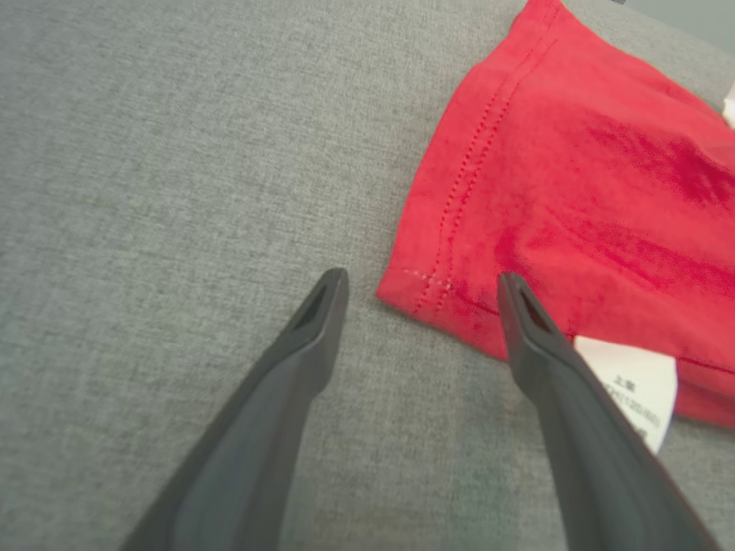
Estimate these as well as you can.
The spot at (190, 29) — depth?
Maybe 14.3cm.
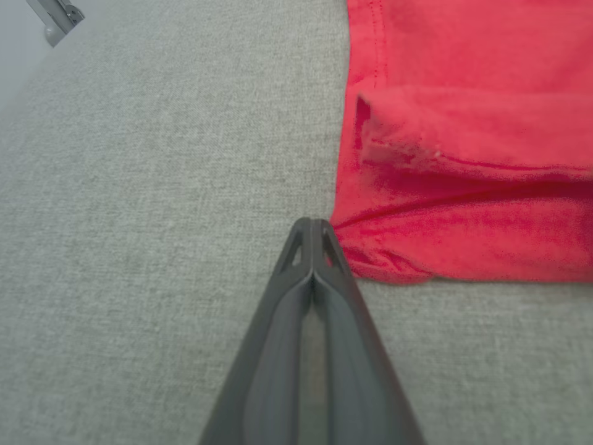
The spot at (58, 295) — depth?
Maybe 11.3cm.
